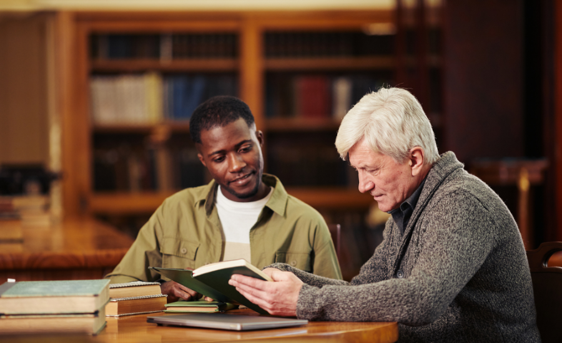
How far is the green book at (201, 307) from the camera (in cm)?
265.9
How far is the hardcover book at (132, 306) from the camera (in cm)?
265.7
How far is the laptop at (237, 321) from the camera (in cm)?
250.8
